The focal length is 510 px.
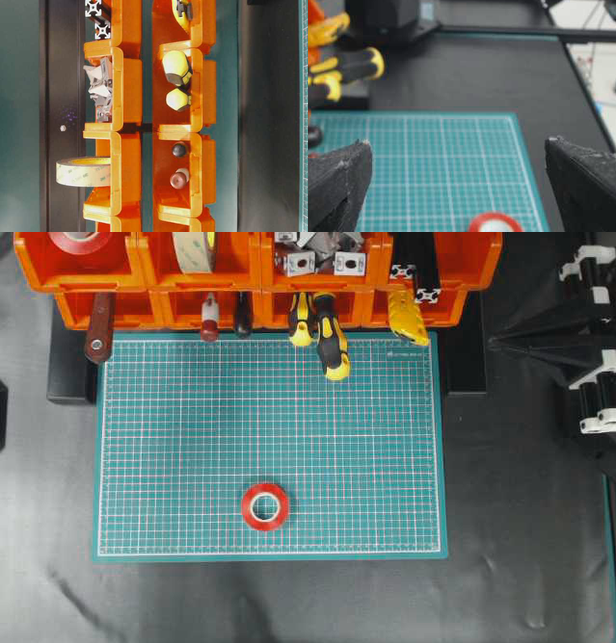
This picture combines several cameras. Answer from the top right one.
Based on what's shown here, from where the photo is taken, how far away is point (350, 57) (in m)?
0.481

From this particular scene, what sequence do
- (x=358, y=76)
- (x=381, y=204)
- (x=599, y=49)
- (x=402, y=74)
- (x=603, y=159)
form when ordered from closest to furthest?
(x=603, y=159)
(x=358, y=76)
(x=381, y=204)
(x=402, y=74)
(x=599, y=49)

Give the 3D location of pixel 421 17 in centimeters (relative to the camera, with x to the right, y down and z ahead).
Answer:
(-7.0, -17.0, 89.6)

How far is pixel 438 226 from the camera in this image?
22.82 inches

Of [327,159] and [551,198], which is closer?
[327,159]

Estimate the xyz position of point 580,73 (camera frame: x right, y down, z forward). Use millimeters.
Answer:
(196, -70, 853)

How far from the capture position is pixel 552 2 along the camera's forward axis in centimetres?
105.1

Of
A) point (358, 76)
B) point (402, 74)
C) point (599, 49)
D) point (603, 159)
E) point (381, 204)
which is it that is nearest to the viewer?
point (603, 159)

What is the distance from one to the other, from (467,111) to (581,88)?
0.202 meters

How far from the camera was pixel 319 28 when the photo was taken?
54.8cm

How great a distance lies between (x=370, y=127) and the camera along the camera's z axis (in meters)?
0.698

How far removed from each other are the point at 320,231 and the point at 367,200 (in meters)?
0.473

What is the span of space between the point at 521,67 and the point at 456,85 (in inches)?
4.91

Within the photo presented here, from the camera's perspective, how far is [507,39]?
2.983ft

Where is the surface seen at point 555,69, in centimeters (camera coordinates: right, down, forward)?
(15.6, -7.7, 85.5)

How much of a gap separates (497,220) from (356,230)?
6.14 inches

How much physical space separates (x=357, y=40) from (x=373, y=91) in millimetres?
114

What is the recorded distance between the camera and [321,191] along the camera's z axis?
120mm

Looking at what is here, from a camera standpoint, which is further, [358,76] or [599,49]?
[599,49]

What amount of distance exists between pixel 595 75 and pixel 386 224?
1864mm

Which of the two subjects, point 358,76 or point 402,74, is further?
point 402,74

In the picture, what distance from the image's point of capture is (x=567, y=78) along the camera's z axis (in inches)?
32.97

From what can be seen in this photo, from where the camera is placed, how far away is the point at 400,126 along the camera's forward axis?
0.706m
